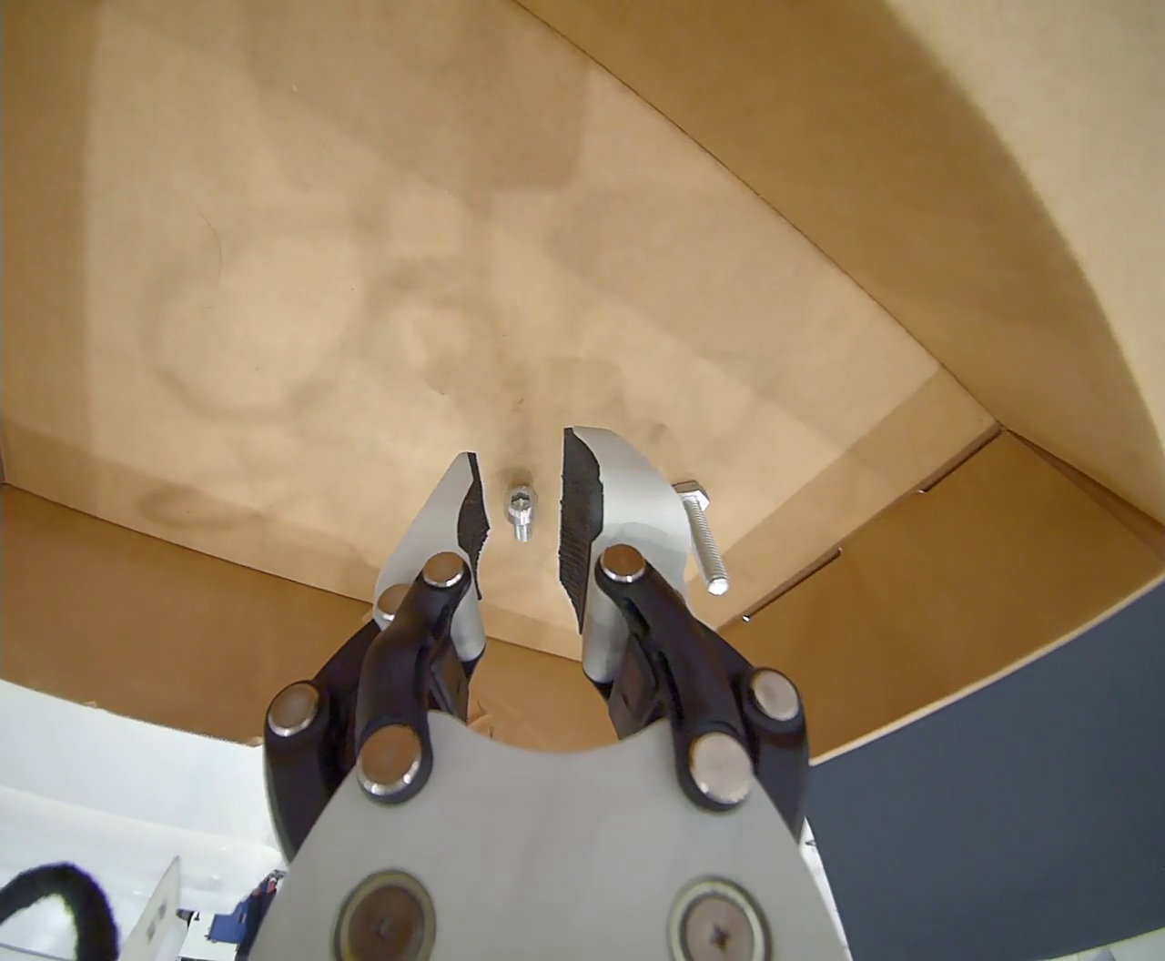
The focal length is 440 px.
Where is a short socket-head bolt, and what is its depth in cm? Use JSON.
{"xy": [521, 511], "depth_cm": 15.2}
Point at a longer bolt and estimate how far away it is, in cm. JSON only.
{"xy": [704, 535], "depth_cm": 14.2}
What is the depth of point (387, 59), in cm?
8.3
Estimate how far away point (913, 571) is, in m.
0.152
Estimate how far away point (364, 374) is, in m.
0.127
